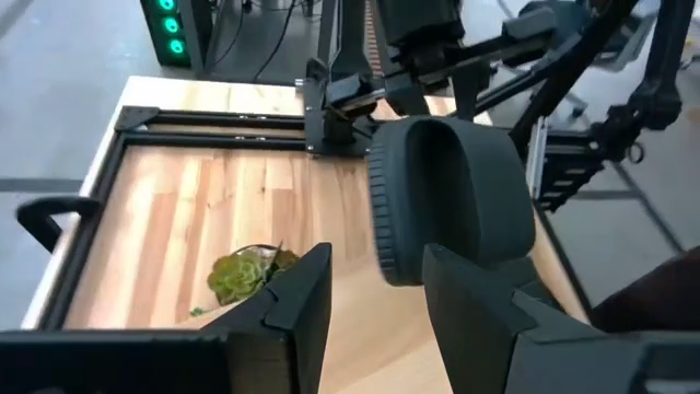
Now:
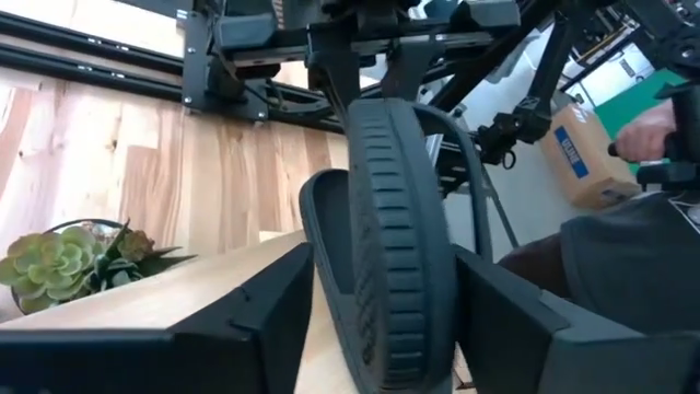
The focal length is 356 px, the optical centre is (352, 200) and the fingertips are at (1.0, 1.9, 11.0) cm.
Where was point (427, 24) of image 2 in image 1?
[475, 48]
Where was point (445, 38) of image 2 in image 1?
[499, 54]
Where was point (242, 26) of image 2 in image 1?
[340, 84]
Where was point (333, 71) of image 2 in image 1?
[404, 102]
